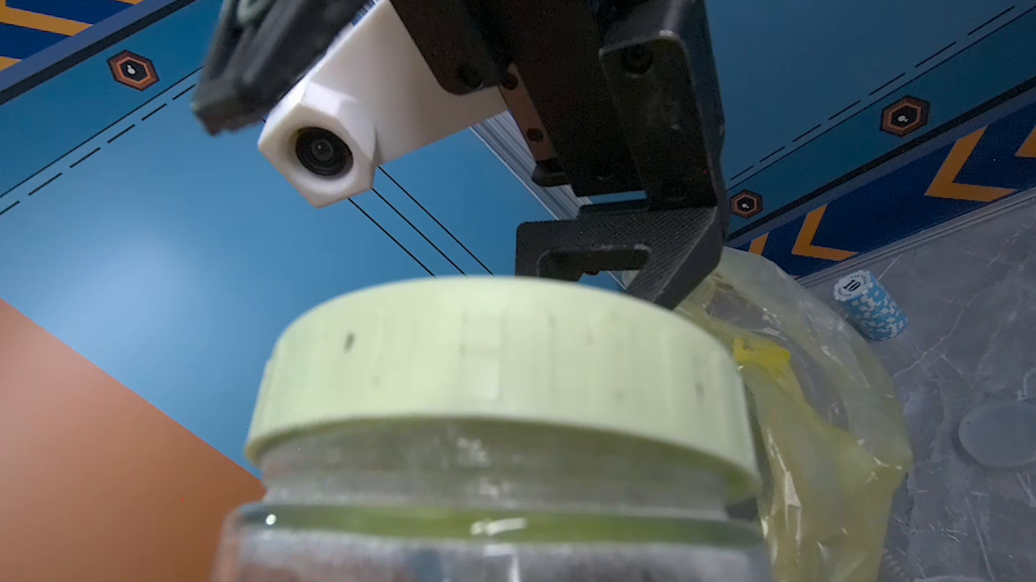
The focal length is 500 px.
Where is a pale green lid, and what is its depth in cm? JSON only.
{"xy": [513, 348], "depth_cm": 5.4}
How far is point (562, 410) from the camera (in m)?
0.052
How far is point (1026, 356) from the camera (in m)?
0.426
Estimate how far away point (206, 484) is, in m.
0.478
